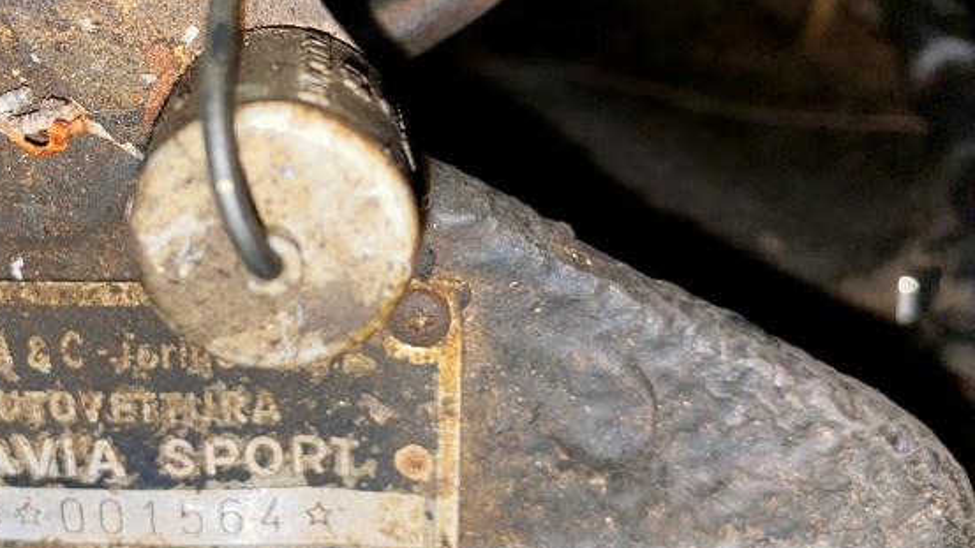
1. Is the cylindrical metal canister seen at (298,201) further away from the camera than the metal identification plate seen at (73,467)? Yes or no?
no
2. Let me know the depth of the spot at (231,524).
27.8 cm
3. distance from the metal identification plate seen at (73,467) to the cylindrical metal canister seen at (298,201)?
6.9 cm
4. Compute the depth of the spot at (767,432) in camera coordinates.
26.7 cm
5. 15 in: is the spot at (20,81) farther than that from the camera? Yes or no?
no
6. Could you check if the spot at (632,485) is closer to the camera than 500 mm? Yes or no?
yes
